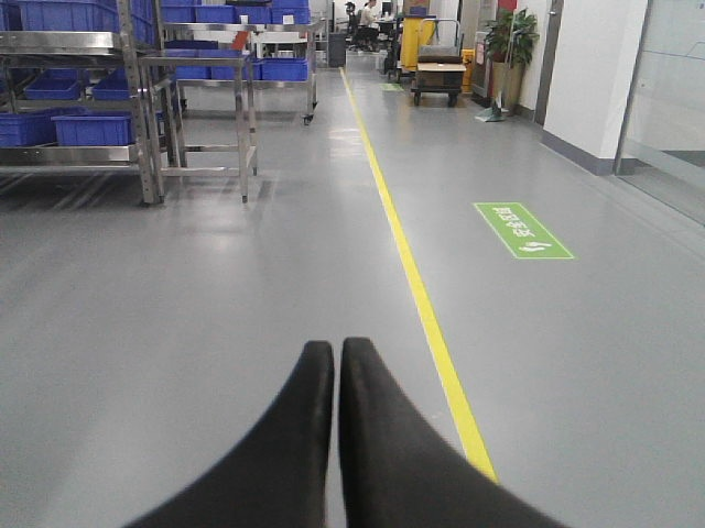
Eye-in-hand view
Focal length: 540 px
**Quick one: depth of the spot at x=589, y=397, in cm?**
154.4 cm

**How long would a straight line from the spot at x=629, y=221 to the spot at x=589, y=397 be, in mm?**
1617 mm

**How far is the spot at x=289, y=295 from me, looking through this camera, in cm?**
207.0 cm

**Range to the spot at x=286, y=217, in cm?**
284.9 cm

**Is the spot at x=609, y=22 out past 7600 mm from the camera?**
No

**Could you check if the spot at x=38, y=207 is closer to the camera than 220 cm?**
No

